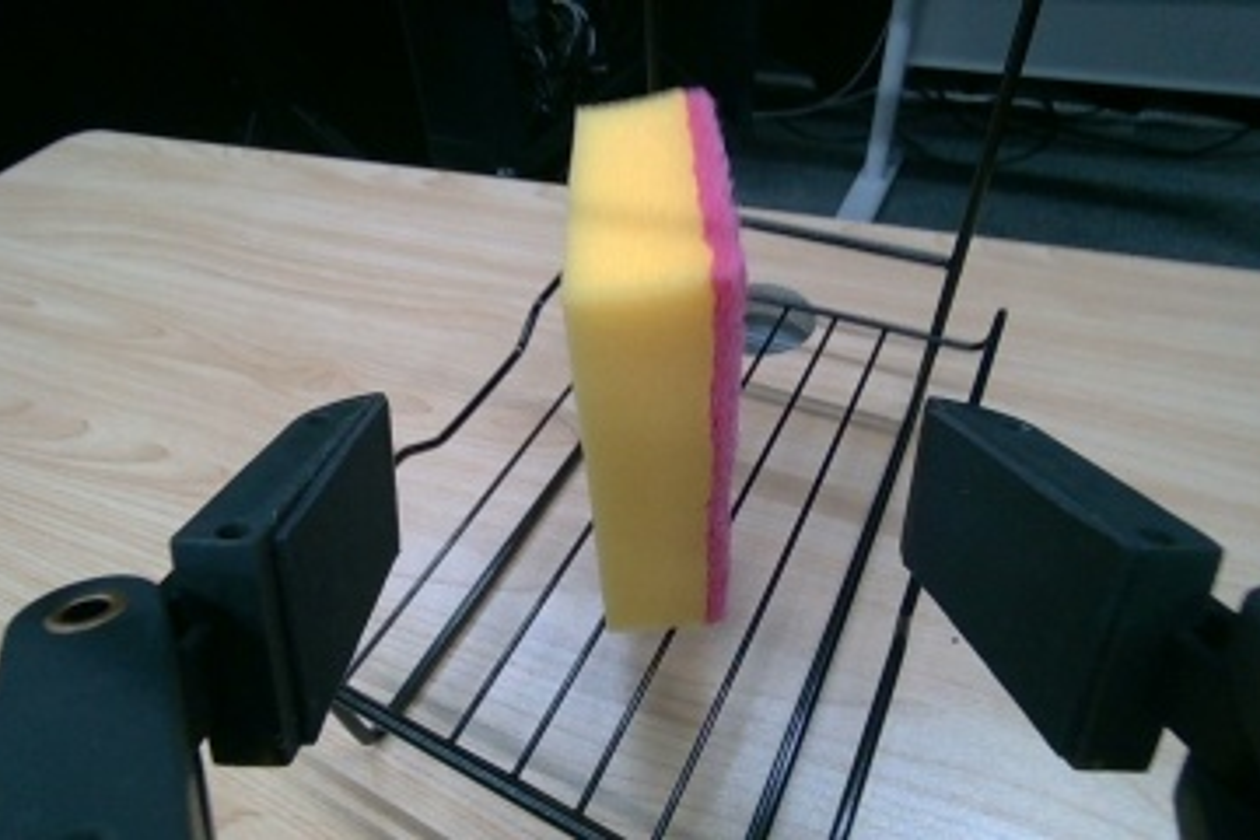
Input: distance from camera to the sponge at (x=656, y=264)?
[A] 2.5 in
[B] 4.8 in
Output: [B] 4.8 in
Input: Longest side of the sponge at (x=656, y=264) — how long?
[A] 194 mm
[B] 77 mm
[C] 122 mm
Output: [C] 122 mm
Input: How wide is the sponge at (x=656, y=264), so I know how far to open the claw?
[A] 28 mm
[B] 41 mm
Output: [A] 28 mm
